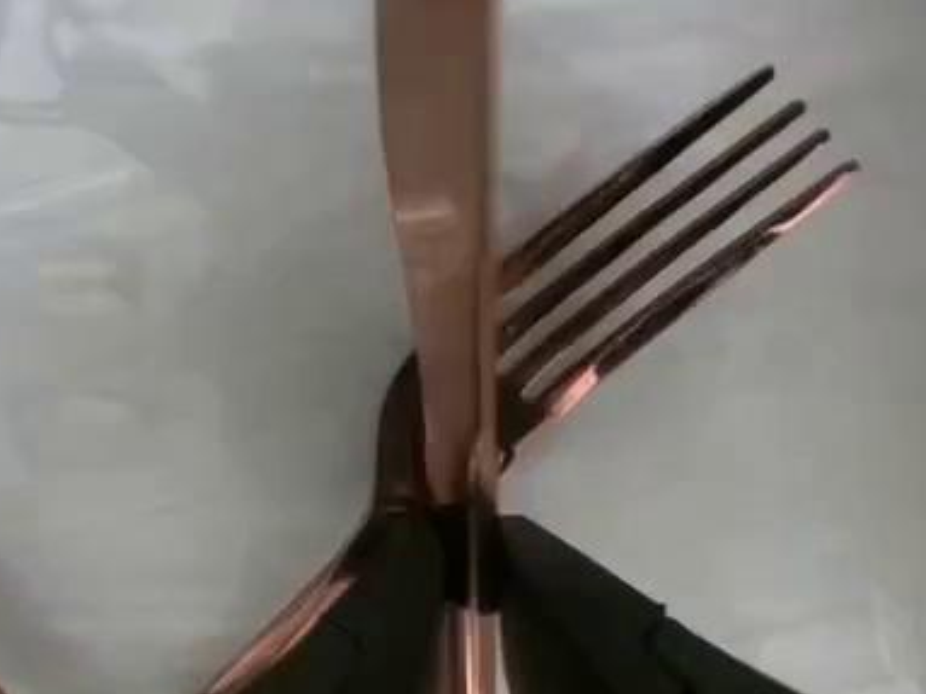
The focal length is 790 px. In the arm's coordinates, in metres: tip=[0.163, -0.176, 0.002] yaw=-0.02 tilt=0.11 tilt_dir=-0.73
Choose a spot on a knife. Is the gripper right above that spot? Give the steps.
Knife: at (436, 267)
Spot straight below the gripper: (451, 507)
Gap right in the picture ≈ -0.003 m
Gap up in the picture ≈ 0.038 m
Picture right, in the arm's axes = (cos(yaw), sin(yaw)) = (cos(-0.02), sin(-0.02)) = (1.000, -0.020)
Picture up, in the arm's axes = (-sin(yaw), cos(yaw)) = (0.020, 1.000)
Move = gap right · picture right + gap up · picture up = -0.003 · (1.000, -0.020) + 0.038 · (0.020, 1.000) = (-0.002, 0.038) m
Target = tip + move = (0.163, -0.176) + (-0.002, 0.038) = (0.161, -0.138) m
Length of the move = √((-0.002)² + 0.038²) = 0.038 m
Lined up (within 0.02 m)? 0.038 ≥ 0.02, so no
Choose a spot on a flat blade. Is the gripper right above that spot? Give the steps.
Flat blade: at (446, 450)
Spot straight below the gripper: (451, 507)
Gap right in the picture ≈ -0.002 m
Gap up in the picture ≈ 0.015 m
Picture right, in the arm's axes = (cos(yaw), sin(yaw)) = (cos(-0.02), sin(-0.02)) = (1.000, -0.020)
Picture up, in the arm's axes = (-sin(yaw), cos(yaw)) = (0.020, 1.000)
Move = gap right · picture right + gap up · picture up = -0.002 · (1.000, -0.020) + 0.015 · (0.020, 1.000) = (-0.002, 0.015) m
Target = tip + move = (0.163, -0.176) + (-0.002, 0.015) = (0.161, -0.161) m
Length of the move = √((-0.002)² + 0.015²) = 0.015 m
Lined up (within 0.02 m)? 0.015 < 0.02, so yes
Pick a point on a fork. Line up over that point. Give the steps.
Fork: at (654, 221)
Spot straight below the gripper: (451, 507)
Gap right in the picture ≈ 0.027 m
Gap up in the picture ≈ 0.044 m
Picture right, in the arm's axes = (cos(yaw), sin(yaw)) = (cos(-0.02), sin(-0.02)) = (1.000, -0.020)
Picture up, in the arm's axes = (-sin(yaw), cos(yaw)) = (0.020, 1.000)
Move = gap right · picture right + gap up · picture up = 0.027 · (1.000, -0.020) + 0.044 · (0.020, 1.000) = (0.028, 0.043) m
Target = tip + move = (0.163, -0.176) + (0.028, 0.043) = (0.191, -0.133) m
Length of the move = √(0.028² + 0.043²) = 0.051 m
Lined up before the move (within 0.02 m)? 0.051 ≥ 0.02, so no
